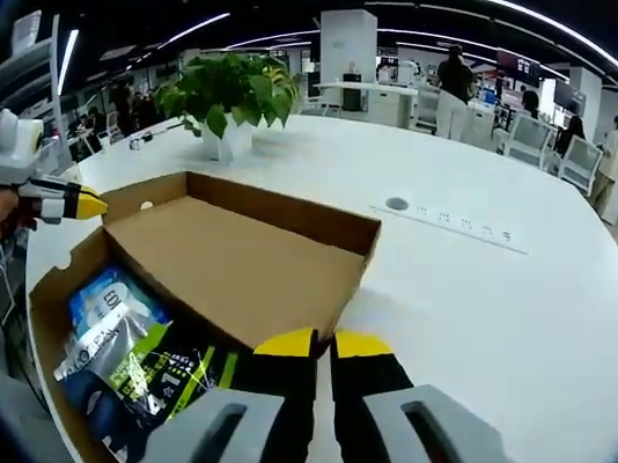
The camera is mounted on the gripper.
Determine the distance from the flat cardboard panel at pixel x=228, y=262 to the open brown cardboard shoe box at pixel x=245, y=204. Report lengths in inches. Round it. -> Looks like 4 inches.
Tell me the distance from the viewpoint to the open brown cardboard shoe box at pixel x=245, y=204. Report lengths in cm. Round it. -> Roughly 29 centimeters.
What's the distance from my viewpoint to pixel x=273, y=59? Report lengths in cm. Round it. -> It's about 49 centimeters away.
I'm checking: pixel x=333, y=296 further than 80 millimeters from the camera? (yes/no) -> Yes
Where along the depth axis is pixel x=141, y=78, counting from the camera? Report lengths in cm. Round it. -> The camera is 412 centimeters from pixel x=141, y=78.
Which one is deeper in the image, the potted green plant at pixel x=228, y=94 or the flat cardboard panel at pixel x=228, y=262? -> The potted green plant is farther.
